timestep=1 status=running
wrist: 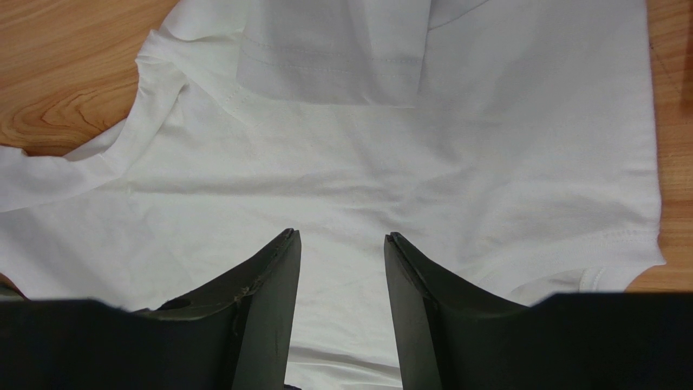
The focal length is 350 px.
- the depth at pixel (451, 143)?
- 18.0 centimetres
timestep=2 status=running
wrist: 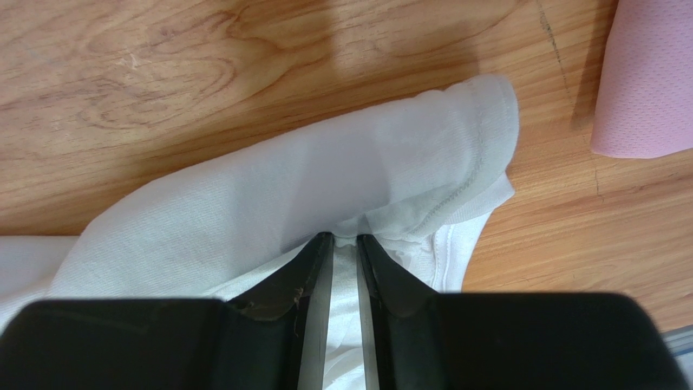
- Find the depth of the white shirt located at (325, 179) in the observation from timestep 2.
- 11.9 centimetres
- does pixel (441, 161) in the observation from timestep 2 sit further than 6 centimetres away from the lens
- Yes
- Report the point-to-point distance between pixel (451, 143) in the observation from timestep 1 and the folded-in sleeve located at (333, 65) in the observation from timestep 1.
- 7.2 centimetres
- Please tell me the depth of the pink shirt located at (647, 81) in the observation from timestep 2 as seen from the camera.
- 10.6 centimetres
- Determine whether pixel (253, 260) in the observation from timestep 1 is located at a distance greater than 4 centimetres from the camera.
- Yes
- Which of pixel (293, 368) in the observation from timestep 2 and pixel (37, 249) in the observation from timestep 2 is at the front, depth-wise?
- Pixel (293, 368) in the observation from timestep 2
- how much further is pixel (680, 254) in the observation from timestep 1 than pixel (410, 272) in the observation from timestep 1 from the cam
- 9.2 centimetres
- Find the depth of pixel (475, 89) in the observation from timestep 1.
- 16.1 centimetres
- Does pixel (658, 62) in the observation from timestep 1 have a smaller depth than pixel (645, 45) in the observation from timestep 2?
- No
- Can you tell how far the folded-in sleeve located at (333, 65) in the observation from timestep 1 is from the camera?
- 15.4 centimetres
